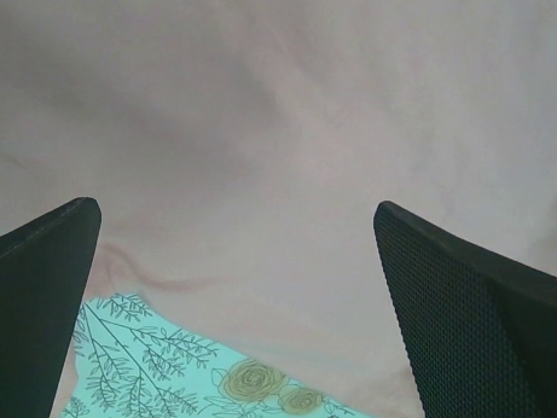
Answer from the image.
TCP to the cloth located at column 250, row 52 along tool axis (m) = 0.065
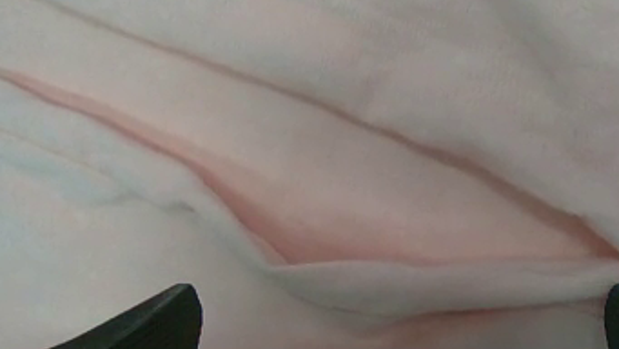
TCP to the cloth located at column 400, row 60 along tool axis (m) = 0.049
